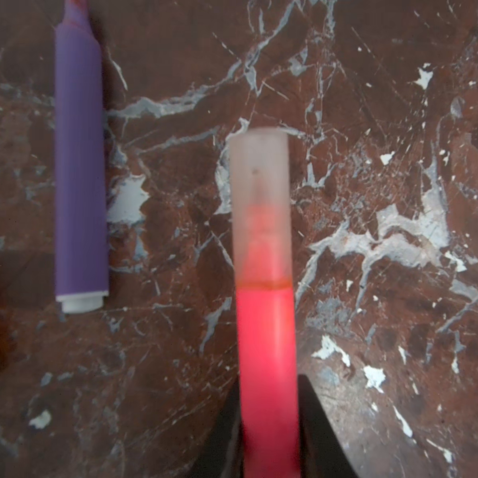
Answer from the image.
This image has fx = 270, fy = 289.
Q: If a hand at the photo's centre retreats from the purple marker pen at [81, 191], does it go right or left? Return JSON.
A: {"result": "right"}
Q: If I push the purple marker pen at [81, 191] from its right side, will it move away from the centre or toward the centre of the photo? Return JSON.
A: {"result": "away from the centre"}
Q: Using the usual image convention with the origin at the top-left corner, which has a smaller row index: the purple marker pen at [81, 191] or the red-pink marker pen at [264, 405]? Return JSON.
A: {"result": "the purple marker pen"}
